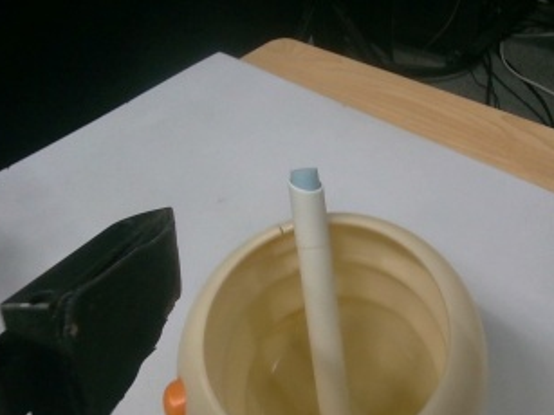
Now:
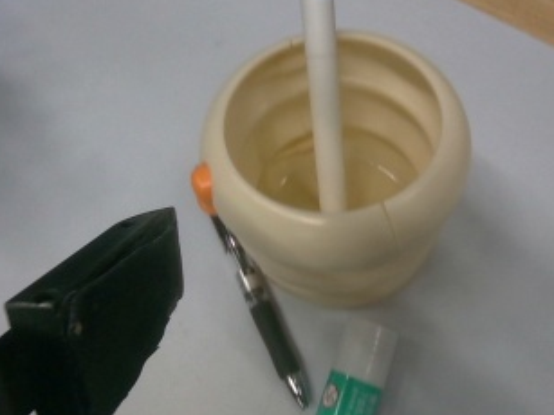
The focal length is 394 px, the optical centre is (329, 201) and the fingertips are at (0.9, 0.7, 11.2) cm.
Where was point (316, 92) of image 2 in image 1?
[308, 283]
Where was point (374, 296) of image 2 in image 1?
out of view
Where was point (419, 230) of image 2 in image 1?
out of view
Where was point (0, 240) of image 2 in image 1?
out of view
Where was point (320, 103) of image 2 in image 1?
[312, 294]
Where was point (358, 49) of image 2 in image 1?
[351, 231]
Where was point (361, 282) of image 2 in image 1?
out of view
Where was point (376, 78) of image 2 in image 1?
[372, 255]
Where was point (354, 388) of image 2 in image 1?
out of view
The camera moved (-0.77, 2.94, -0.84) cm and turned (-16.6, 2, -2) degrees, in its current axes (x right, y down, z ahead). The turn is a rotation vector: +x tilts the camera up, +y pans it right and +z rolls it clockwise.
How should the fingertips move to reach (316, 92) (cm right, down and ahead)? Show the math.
Match in image 1: (308, 283)
Lens distortion: small
Corrected for the turn = (308, 283) rotated by (16.6, -2, 2) degrees = (294, 167)
Shift in y = 167 - 92 = 75 px
Pixels from centre = 167 - 201 = -34 px
Depth = (focal length * move down - pixels from centre * move ahead) / shift = (394 * 2.94 - (-34) * (-0.84)) / 75 = (1158.36 - 28.56) / 75 = 1129.8 / 75 = 15.1 cm
Right of the camera = (x - centre x) * depth / focal length = (316 - 329) * 15.1 / 394 = -0.5 cm
Down from the camera = (y - centre y) * depth / focal length = (92 - 201) * 15.1 / 394 = -4.2 cm
From the fingertips = (right, down, depth) - fingertips = (-0.5, -4.2, 15.1) - (0.9, 0.7, 11.2) = (-1.4, -4.9, 3.9) cm
If I closed now, would that point be between the fingertips? no
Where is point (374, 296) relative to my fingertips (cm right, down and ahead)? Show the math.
Match in image 1: out of view, so can't triangulate
Depth by eye: about 19.0 cm
Right of the camera = (x - centre x) * depth / focal length = (374 - 329) * 19.0 / 394 = 2.2 cm
Down from the camera = (y - centre y) * depth / focal length = (296 - 201) * 19.0 / 394 = 4.6 cm
From the fingertips = (right, down, depth) - fingertips = (2.2, 4.6, 19.0) - (0.9, 0.7, 11.2) = (1.3, 3.9, 7.8) cm
If I closed now, would that point be between the fingertips? no
